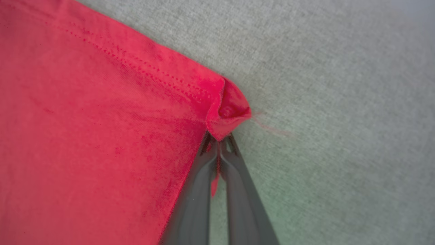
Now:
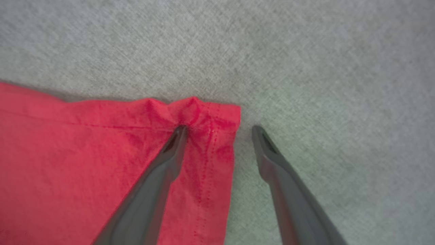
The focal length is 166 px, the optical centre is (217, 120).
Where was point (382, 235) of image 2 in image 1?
out of view
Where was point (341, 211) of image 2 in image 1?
out of view
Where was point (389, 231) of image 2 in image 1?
out of view
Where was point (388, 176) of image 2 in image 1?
out of view
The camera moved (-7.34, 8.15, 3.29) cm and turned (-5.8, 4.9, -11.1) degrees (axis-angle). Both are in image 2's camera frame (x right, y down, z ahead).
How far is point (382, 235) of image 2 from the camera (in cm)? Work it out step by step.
Same point in image 1: out of view, so can't triangulate
Depth by eye ≈ 11.3 cm
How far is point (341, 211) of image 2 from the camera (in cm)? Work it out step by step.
Same point in image 1: out of view, so can't triangulate
Depth by eye ≈ 9.8 cm
